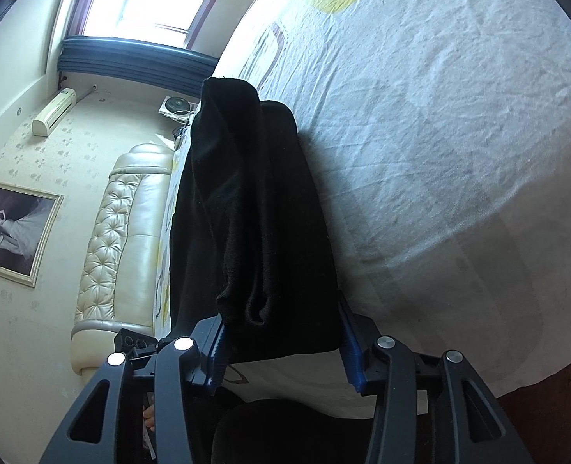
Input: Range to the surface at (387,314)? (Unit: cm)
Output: 9.0 centimetres
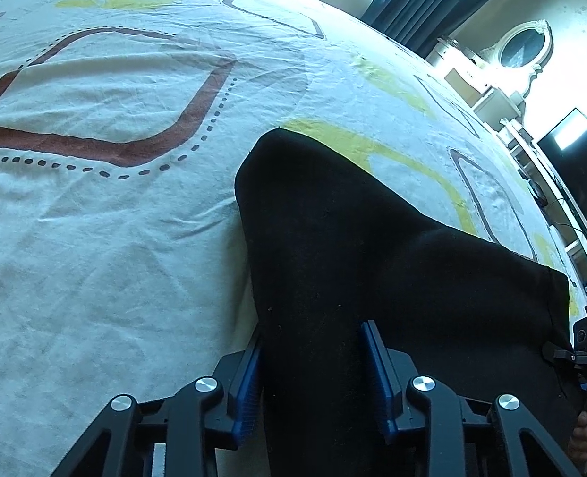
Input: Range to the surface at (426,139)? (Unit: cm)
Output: 39.6 centimetres
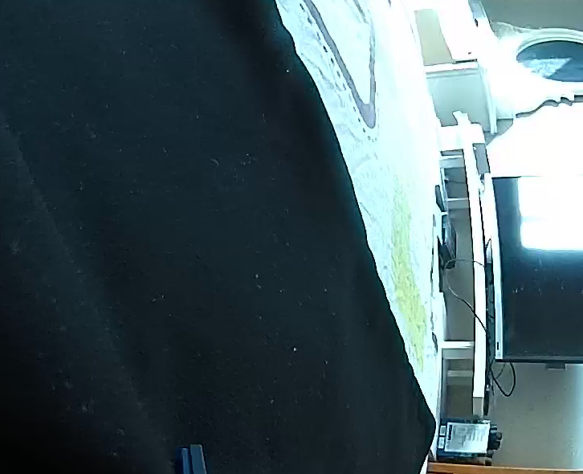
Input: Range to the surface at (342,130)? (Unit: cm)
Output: 32.5 centimetres
